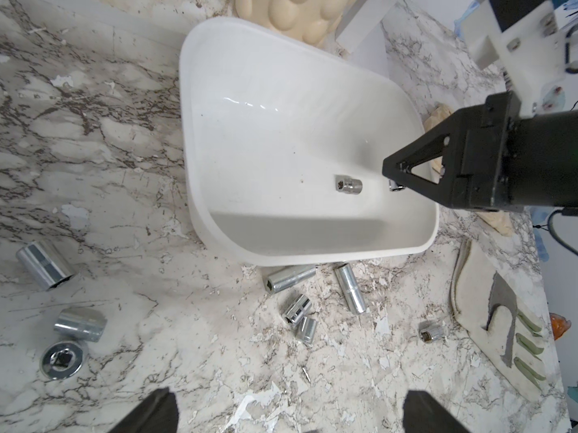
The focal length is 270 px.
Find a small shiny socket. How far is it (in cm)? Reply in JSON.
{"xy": [80, 323], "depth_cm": 16.4}
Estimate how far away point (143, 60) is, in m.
0.219
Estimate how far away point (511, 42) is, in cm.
18.2
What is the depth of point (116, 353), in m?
0.181
